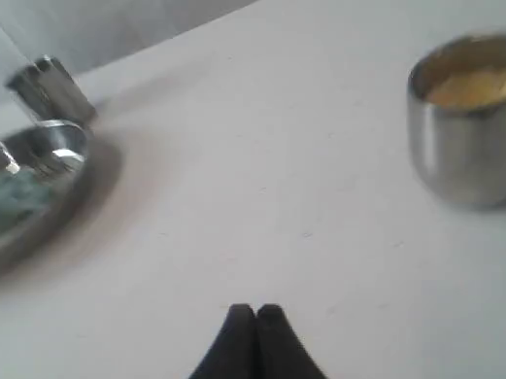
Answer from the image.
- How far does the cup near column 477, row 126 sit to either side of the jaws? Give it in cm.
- Right 11.2 cm.
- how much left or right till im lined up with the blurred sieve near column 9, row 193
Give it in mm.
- Left 243 mm.
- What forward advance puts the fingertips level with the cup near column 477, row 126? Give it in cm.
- 13.9 cm.
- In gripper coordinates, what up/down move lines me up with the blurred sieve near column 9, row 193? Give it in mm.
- Down 81 mm.
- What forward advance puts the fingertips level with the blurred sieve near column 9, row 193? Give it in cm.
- 35.9 cm.
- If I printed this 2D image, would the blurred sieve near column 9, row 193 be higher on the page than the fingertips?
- Yes.
